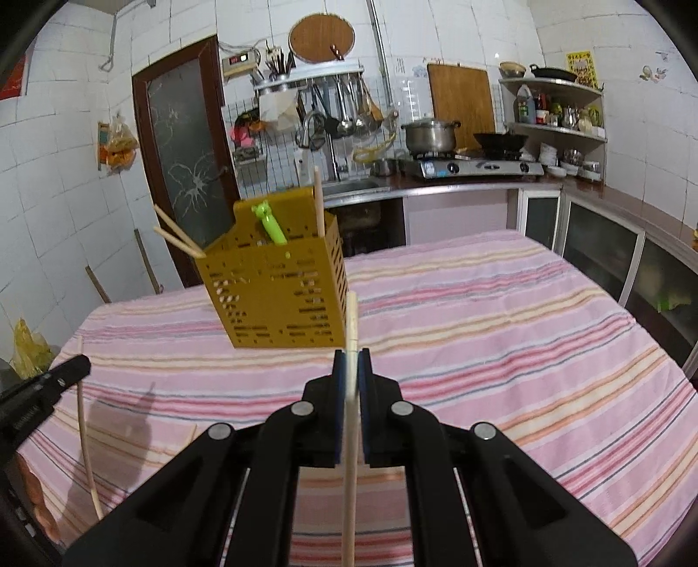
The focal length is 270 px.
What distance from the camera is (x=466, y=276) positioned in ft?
1.208

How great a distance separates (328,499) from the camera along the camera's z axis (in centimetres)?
15.0

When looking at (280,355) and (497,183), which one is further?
(497,183)

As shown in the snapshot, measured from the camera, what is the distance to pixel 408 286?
0.372 m

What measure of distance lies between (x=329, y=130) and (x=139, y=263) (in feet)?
5.011

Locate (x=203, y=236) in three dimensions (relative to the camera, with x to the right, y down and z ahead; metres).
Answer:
(-0.967, -0.332, 1.566)

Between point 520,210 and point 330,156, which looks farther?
point 330,156

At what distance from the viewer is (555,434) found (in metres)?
0.144

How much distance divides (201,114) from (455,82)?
153.6cm

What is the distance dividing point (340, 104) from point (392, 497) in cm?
153.1

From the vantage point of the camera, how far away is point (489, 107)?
1.266 m

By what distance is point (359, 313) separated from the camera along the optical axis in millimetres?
341

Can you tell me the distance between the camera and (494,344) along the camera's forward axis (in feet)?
0.818

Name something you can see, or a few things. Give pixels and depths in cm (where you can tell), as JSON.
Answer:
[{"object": "yellow bag", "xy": [29, 349]}, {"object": "round table", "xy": [502, 314], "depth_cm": 28.7}, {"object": "dark door", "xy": [183, 144], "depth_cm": 124.5}, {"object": "green utensil", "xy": [268, 225], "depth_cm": 29.2}, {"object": "stove", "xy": [476, 168], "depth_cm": 101.4}]

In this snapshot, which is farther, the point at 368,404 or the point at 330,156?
the point at 330,156

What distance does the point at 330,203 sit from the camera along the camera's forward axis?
38.58 inches

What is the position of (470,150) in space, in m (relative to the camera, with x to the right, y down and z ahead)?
(0.720, -0.815, 1.345)

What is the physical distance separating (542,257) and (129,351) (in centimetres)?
70.5
